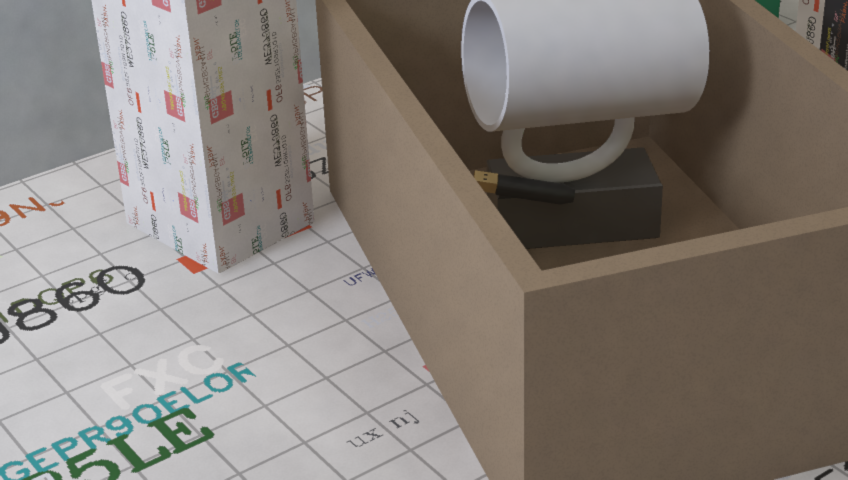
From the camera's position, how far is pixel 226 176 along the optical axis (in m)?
0.766

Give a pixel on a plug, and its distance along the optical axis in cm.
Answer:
(525, 188), 76.5 cm

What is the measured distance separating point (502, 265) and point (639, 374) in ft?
0.230

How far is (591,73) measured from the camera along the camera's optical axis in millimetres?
717

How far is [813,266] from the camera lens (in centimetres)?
58.6

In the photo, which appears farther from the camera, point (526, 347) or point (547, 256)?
point (547, 256)

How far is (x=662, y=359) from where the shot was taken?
586mm

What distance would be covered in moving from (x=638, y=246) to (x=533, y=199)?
0.212ft

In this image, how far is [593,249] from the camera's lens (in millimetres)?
790

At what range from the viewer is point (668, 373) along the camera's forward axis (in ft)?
1.936

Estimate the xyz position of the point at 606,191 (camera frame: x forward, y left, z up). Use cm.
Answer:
(77.8, -9.2, 2.5)

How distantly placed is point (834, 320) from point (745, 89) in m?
0.194

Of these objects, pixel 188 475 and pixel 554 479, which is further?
pixel 188 475

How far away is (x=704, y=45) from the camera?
28.81 inches

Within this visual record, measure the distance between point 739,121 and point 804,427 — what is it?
7.97 inches

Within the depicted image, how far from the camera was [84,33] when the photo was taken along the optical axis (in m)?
1.170

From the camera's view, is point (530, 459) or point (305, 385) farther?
point (305, 385)

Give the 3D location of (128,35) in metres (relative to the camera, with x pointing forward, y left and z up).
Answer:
(0.753, 0.145, 0.100)
